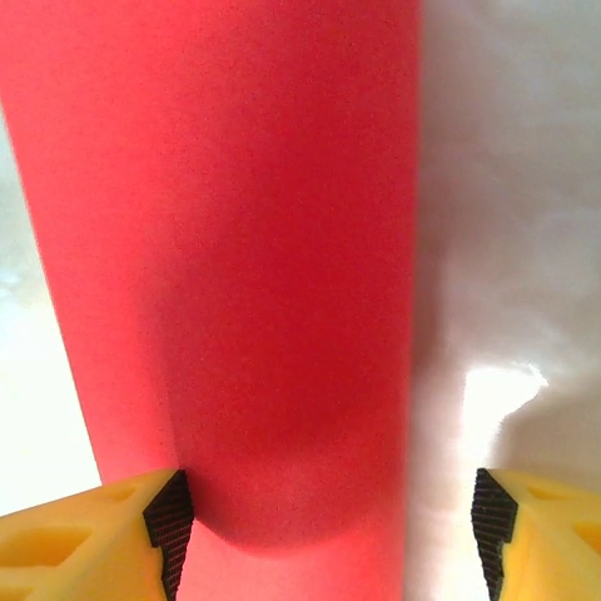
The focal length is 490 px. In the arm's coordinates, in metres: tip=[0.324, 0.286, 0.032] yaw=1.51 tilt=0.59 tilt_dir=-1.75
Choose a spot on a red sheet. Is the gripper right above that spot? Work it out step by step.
Red sheet: pixel (217, 150)
Going straight down, the gripper lands at: (336, 488)
Offset right in the image: about -0.017 m
Offset up in the image: about 0.062 m
Image right, in the arm's axes = (cos(yaw), sin(yaw)) = (cos(1.51), sin(1.51)) = (0.061, 0.998)
Image up, in the arm's axes = (-sin(yaw), cos(yaw)) = (-0.998, 0.061)
Move = offset right * image right + offset up * image up = -0.017 * (0.061, 0.998) + 0.062 * (-0.998, 0.061) = (-0.063, -0.013) m
Goal = tip + move = (0.324, 0.286) + (-0.063, -0.013) = (0.261, 0.273) m
Distance to move = sqrt((-0.063)^2 + (-0.013)^2) = 0.064 m
Lined up (within 0.02 m)? 0.064 >= 0.02, so no
